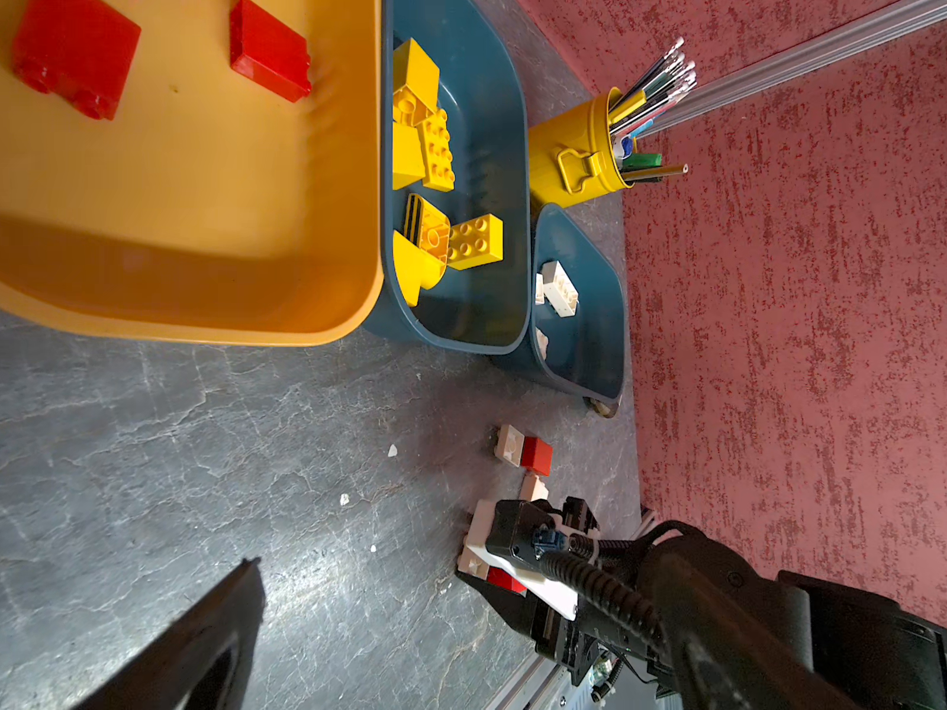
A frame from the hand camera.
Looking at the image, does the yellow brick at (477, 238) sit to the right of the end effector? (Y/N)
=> Y.
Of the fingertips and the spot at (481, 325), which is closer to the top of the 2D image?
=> The spot at (481, 325).
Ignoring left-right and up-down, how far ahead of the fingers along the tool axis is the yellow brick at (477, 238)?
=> 27.8 cm.
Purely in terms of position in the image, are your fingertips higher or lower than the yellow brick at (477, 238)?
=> Lower.
